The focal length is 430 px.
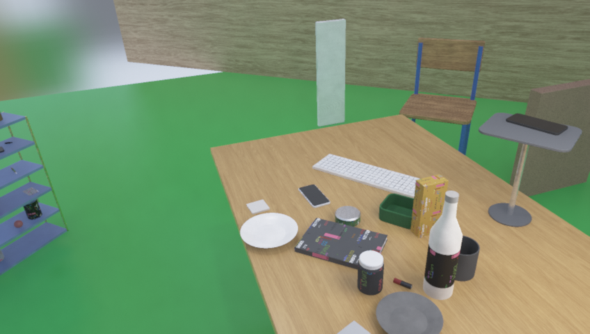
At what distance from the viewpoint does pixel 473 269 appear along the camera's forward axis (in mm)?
1166

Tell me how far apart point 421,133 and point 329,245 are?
959 mm

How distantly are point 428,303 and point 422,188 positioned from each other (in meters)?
0.332

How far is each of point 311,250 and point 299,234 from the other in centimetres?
10.8

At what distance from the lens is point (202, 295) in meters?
2.076

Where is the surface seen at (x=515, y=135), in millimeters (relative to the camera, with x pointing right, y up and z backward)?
(639, 92, -1250)

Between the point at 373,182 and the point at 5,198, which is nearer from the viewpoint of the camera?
the point at 373,182

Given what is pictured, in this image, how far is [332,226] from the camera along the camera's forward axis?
4.559ft

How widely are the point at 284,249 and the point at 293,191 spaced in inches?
13.40

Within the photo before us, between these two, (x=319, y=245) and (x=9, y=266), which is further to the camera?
(x=9, y=266)

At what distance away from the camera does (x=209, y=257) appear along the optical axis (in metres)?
2.321

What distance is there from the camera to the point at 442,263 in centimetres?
106.5

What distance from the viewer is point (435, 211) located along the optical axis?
1319 millimetres

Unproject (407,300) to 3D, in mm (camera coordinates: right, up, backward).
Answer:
(289, -343, -1111)

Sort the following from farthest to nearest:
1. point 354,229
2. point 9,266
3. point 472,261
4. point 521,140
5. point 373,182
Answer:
point 9,266, point 373,182, point 354,229, point 521,140, point 472,261

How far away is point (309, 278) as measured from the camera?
1211 millimetres

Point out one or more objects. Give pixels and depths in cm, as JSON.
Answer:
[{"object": "tray", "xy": [398, 207], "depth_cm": 149.6}, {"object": "book", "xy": [339, 242], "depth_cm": 131.7}, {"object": "keyboard", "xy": [368, 175], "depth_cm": 167.3}, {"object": "phone", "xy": [537, 124], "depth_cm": 129.2}]

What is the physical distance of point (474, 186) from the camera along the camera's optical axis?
5.246 feet
